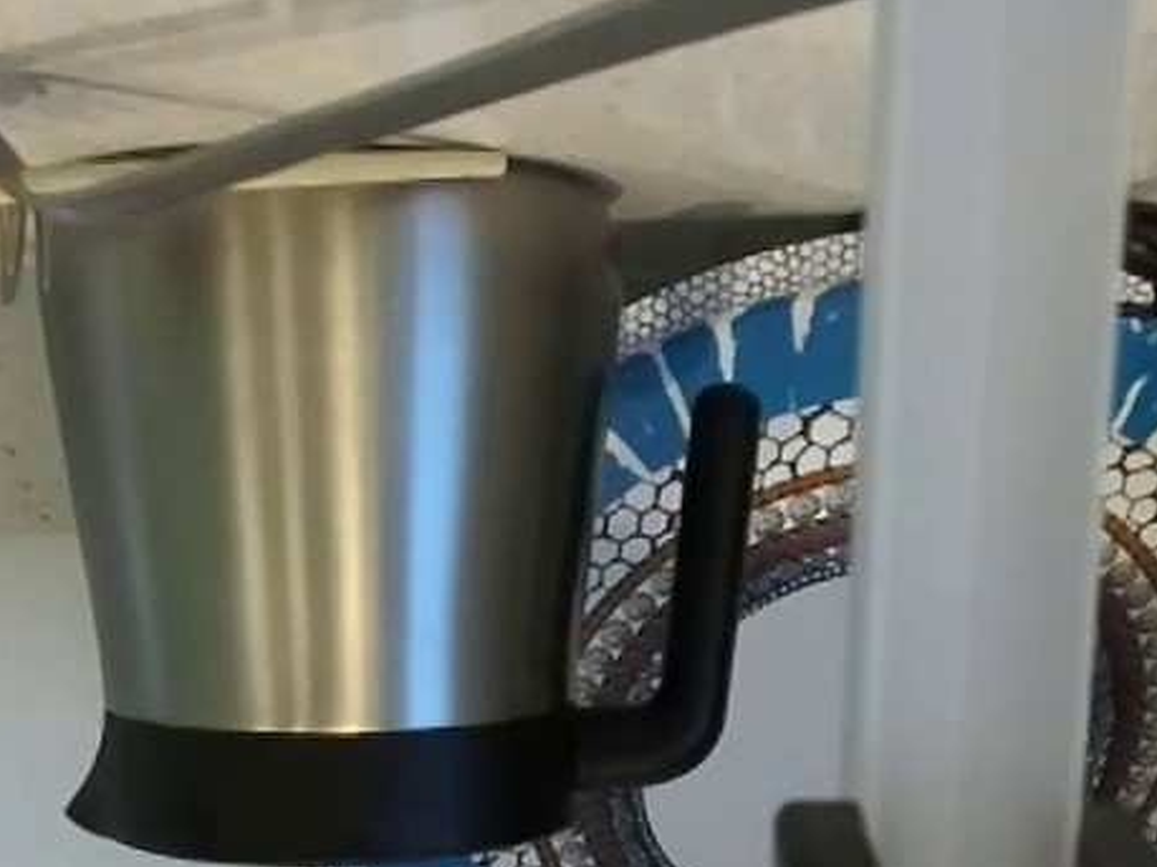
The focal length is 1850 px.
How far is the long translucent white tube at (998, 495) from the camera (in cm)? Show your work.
Physical span ~ 2.1 cm
Edge pixels: (856, 490), (1098, 500)
Apparent span = sqrt((1098 - 856)**2 + (500 - 490)**2) = 242 px
Depth = focal length * physical span / apparent span = 1850 * 2.1 / 242 = 16.1 cm
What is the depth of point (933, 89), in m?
0.16
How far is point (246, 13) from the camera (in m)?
0.31
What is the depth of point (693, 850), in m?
0.69
